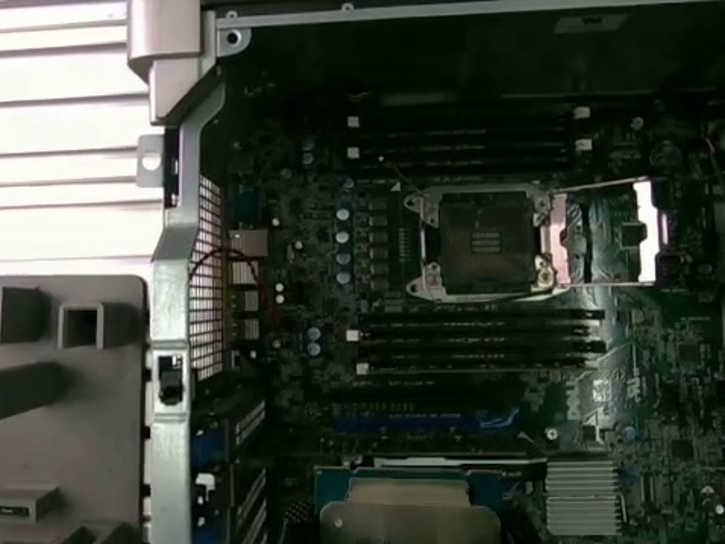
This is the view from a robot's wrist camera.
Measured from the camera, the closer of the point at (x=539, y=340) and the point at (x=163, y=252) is the point at (x=163, y=252).
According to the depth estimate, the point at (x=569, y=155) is 37.3 centimetres from the camera.
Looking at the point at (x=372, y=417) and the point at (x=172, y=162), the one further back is the point at (x=372, y=417).
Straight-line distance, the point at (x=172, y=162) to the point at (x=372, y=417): 20.4 centimetres.
